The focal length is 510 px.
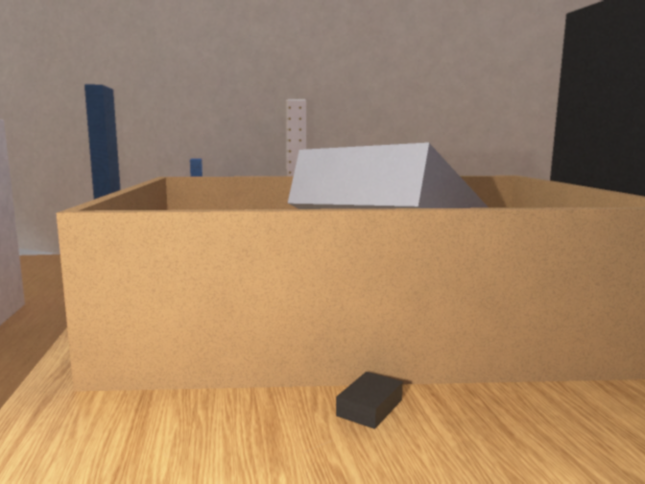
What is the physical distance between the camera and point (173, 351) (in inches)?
18.74

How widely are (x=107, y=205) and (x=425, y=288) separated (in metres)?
0.339

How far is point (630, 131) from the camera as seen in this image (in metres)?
0.803

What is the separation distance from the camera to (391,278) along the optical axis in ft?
1.573

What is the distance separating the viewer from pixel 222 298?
46.9 centimetres

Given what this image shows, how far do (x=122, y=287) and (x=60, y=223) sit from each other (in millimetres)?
77

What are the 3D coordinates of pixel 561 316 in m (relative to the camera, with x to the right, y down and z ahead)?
(0.229, 0.071, 0.502)

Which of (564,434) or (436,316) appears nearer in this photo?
(564,434)

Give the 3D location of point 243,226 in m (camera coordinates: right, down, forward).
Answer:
(-0.071, -0.014, 0.458)

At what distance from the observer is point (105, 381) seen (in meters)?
0.476

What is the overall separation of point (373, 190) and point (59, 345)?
15.65 inches

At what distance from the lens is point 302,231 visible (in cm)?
46.3

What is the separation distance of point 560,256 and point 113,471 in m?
0.420

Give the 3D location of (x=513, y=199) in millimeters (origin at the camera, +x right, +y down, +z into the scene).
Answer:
(318, -71, 873)

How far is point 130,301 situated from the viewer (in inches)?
18.21

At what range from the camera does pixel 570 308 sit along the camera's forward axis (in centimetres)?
50.1

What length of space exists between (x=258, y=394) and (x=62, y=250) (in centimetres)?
22.0

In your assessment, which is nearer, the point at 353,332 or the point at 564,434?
the point at 564,434

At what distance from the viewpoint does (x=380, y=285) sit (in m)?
0.480

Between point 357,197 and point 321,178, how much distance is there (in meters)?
0.058
